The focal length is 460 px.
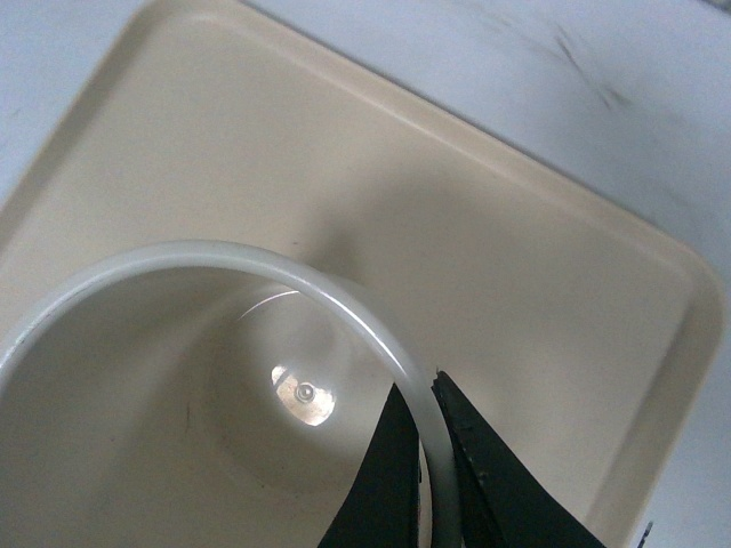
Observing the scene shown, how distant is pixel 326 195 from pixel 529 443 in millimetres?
139

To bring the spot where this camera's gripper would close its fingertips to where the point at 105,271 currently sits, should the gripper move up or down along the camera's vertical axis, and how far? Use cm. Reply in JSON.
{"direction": "up", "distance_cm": 2.4}

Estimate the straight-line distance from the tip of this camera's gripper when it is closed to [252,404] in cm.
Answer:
8.3

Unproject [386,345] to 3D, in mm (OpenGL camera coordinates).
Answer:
(4, -11, -78)

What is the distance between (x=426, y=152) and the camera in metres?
0.205

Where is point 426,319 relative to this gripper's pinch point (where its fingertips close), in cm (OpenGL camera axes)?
(1.8, 0.5, -9.7)

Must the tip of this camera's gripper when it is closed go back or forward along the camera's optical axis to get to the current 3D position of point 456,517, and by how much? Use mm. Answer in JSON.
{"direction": "back", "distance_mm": 38}

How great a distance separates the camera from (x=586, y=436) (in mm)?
192

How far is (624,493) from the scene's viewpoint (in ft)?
0.617

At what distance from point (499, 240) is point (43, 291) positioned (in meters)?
0.202

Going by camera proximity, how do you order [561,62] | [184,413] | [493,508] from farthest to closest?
[561,62] → [184,413] → [493,508]

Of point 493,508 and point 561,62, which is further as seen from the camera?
point 561,62

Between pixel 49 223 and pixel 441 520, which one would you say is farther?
pixel 49 223

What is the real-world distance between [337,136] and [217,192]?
0.060 m

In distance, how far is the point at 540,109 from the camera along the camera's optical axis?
0.686 ft

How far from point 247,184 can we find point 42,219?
0.092 m

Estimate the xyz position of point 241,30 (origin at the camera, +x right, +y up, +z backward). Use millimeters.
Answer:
(-58, 117, -211)

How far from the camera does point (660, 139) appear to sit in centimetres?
20.7

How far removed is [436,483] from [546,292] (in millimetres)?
145

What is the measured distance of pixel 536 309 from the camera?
0.198m

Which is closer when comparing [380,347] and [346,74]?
[380,347]

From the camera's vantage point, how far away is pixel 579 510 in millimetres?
189

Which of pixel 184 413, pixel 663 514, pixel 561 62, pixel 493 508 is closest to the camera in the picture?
pixel 493 508

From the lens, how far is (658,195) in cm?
20.2

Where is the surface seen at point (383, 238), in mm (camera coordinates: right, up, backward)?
(8, 18, -202)

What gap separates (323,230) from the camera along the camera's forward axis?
20.2 centimetres

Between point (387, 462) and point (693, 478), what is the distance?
0.187 metres
